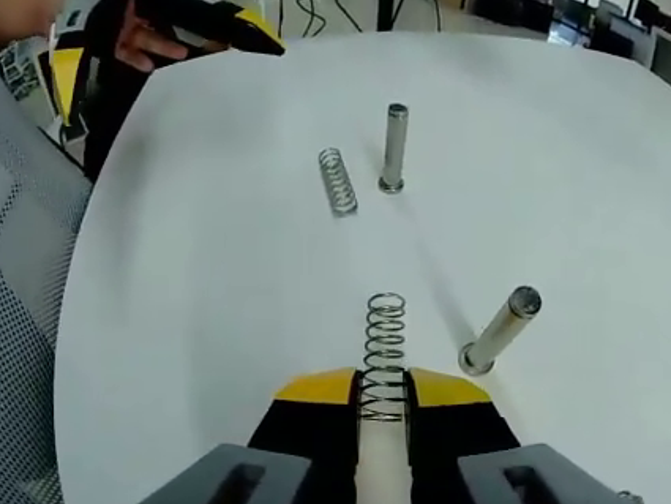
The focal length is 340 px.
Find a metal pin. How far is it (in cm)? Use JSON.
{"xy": [390, 182], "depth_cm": 22.5}
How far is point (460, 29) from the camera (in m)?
3.116
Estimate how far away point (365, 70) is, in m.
0.385
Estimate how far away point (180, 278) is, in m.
0.166
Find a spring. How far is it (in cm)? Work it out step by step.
Location: (379, 330)
Endpoints: (363, 357), (403, 357)
Size in the image = 403 - 363 = 40 px
Physical size: about 1.8 cm
Distance = focal length * physical size / size in the image = 340 * 1.8 / 40 = 15.3 cm
